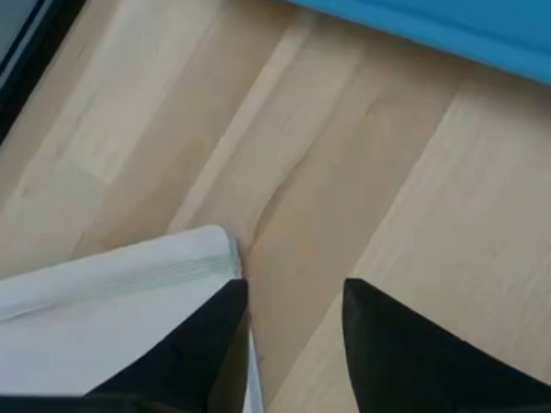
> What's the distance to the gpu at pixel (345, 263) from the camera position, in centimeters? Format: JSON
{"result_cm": null}
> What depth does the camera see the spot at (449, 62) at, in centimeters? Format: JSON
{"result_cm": 22.5}
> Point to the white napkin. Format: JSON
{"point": [101, 326]}
